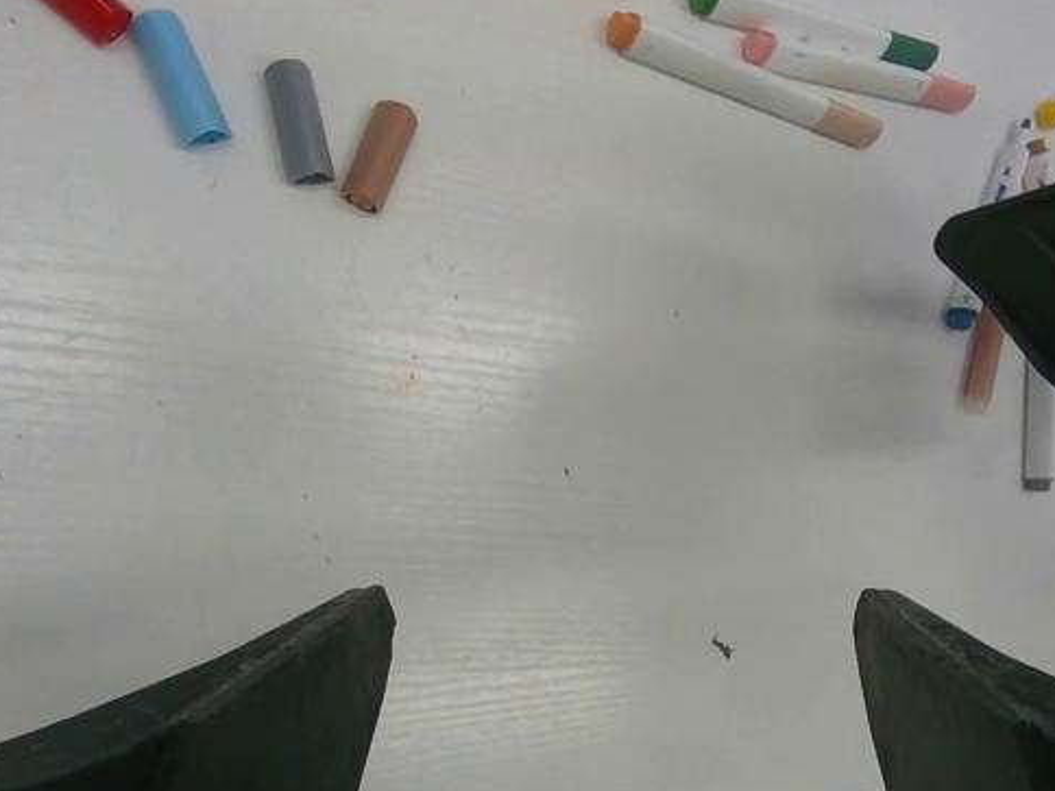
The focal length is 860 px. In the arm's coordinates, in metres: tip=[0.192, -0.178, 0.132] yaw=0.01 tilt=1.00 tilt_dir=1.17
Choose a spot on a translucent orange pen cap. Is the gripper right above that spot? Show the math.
Translucent orange pen cap: at (622, 27)
Going straight down, the gripper lands at: (410, 564)
Error right in the image ~ 0.067 m
Error up in the image ~ 0.175 m
Image right, in the arm's axes = (cos(yaw), sin(yaw)) = (cos(0.01), sin(0.01)) = (1.000, 0.010)
Image up, in the arm's axes = (-sin(yaw), cos(yaw)) = (-0.010, 1.000)
Move = error right * image right + error up * image up = 0.067 * (1.000, 0.010) + 0.175 * (-0.010, 1.000) = (0.065, 0.176) m
New position = tip + move = (0.192, -0.178) + (0.065, 0.176) = (0.257, -0.002) m
Length of the move = sqrt(0.065**2 + 0.176**2) = 0.188 m
Lined up (within 0.02 m)? 0.188 >= 0.02, so no
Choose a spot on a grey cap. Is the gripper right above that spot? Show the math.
Grey cap: at (293, 99)
Going straight down, the gripper lands at: (410, 564)
Error right in the image ~ -0.035 m
Error up in the image ~ 0.127 m
Image right, in the arm's axes = (cos(yaw), sin(yaw)) = (cos(0.01), sin(0.01)) = (1.000, 0.010)
Image up, in the arm's axes = (-sin(yaw), cos(yaw)) = (-0.010, 1.000)
Move = error right * image right + error up * image up = -0.035 * (1.000, 0.010) + 0.127 * (-0.010, 1.000) = (-0.036, 0.127) m
New position = tip + move = (0.192, -0.178) + (-0.036, 0.127) = (0.156, -0.051) m
Length of the move = sqrt((-0.036)**2 + 0.127**2) = 0.132 m
Lined up (within 0.02 m)? 0.132 >= 0.02, so no
